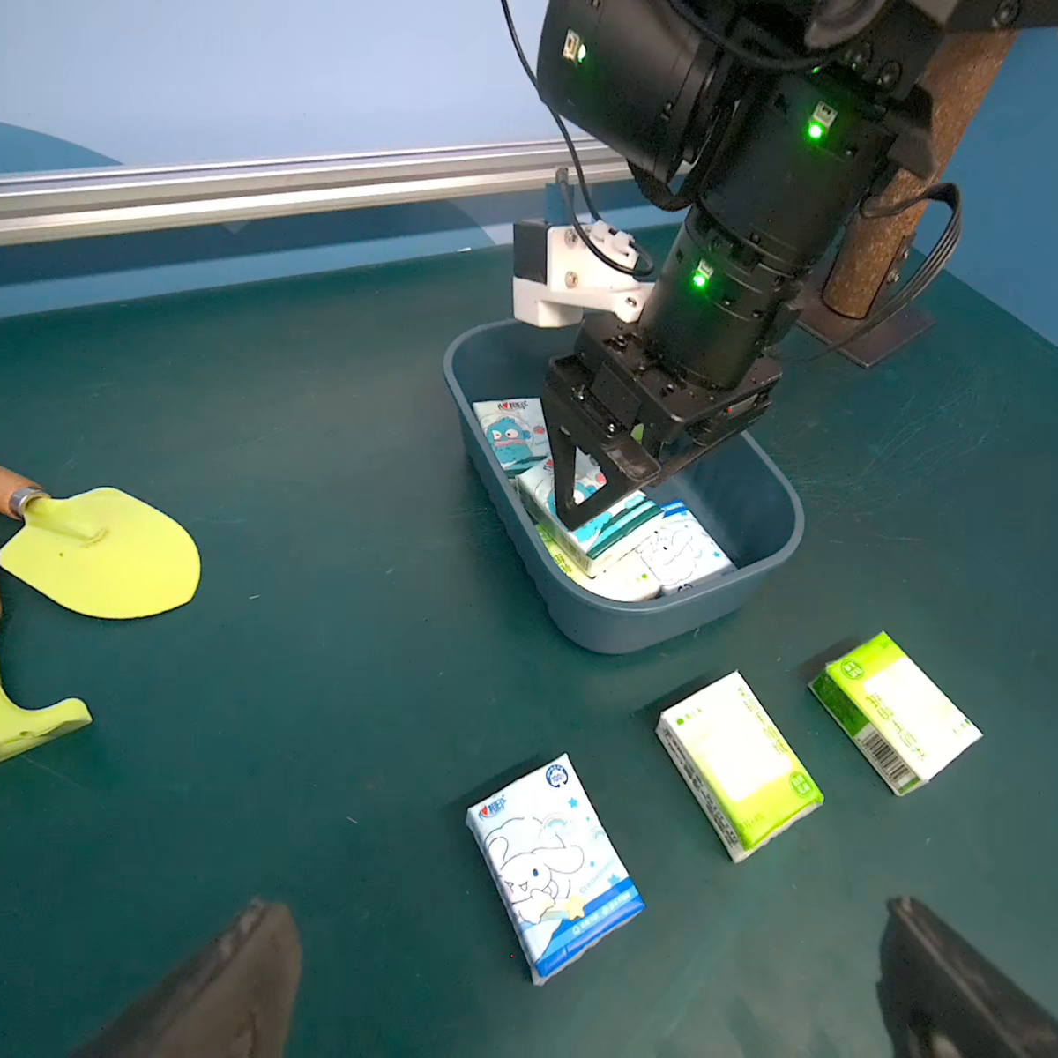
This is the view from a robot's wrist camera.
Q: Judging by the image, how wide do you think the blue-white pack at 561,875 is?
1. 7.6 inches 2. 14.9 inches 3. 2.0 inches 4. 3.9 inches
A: 3.
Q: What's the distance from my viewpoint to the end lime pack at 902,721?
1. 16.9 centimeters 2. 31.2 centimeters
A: 2.
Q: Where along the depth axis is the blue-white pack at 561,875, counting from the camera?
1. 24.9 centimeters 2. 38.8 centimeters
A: 1.
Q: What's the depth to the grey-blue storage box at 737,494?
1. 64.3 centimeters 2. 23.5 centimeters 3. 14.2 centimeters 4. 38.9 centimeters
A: 4.
